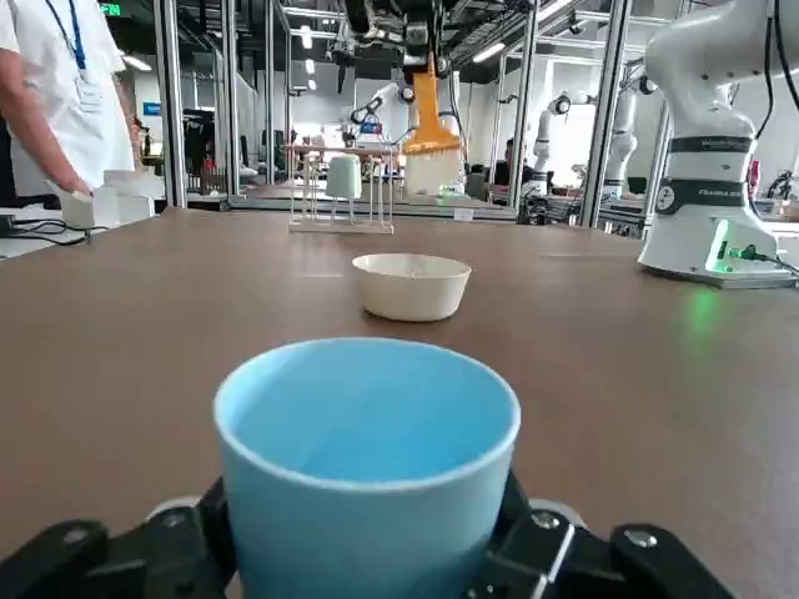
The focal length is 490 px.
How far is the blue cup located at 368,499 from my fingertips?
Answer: 73mm
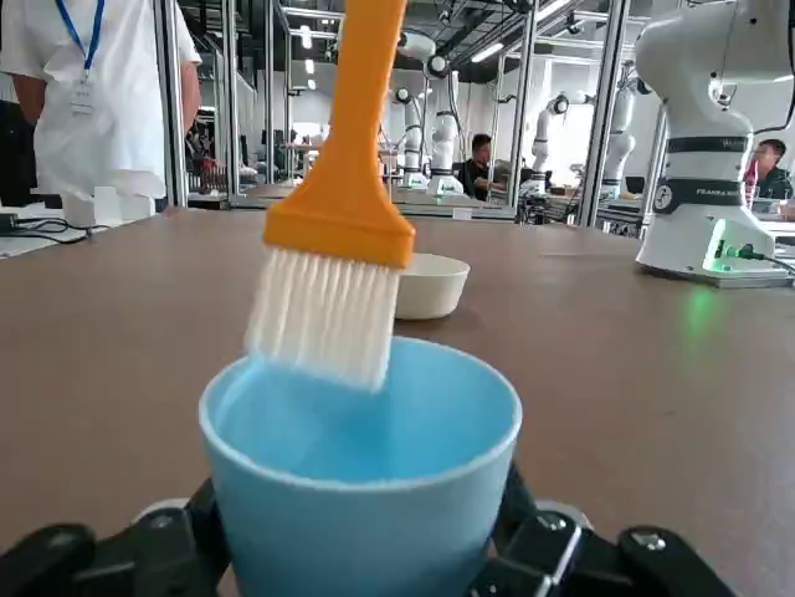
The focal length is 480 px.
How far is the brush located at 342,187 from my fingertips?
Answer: 88mm
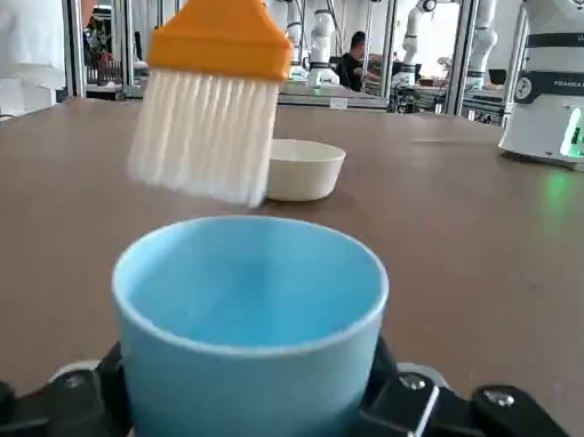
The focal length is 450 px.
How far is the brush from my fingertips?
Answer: 90mm
